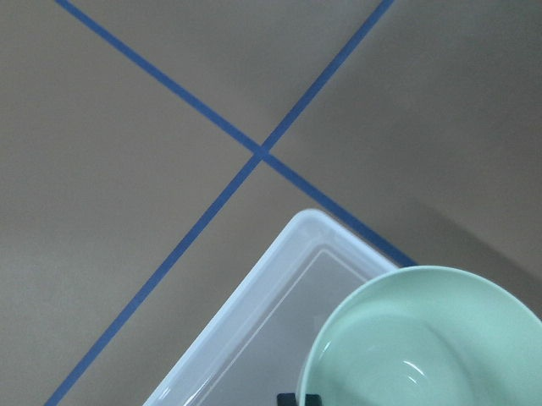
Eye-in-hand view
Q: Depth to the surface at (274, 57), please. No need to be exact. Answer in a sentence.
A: The surface at (274, 57) sits about 0.40 m away.
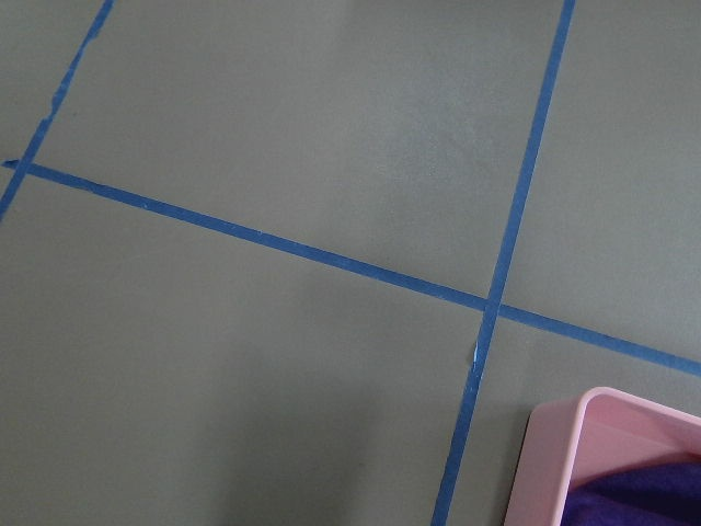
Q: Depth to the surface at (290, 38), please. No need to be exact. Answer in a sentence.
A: The surface at (290, 38) sits about 0.45 m away.
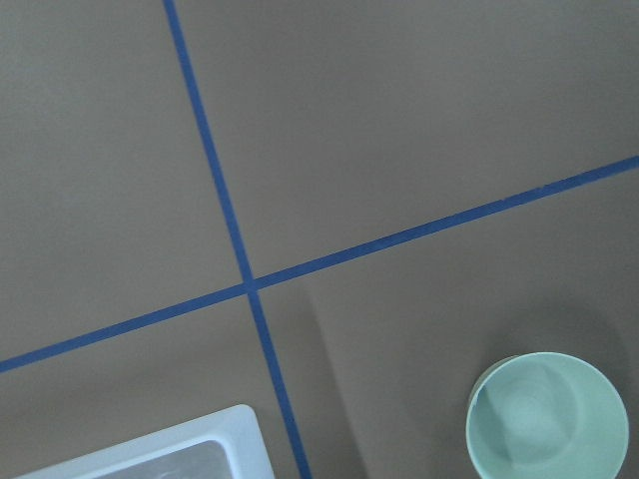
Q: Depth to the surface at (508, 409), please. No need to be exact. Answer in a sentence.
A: The surface at (508, 409) sits about 0.40 m away.
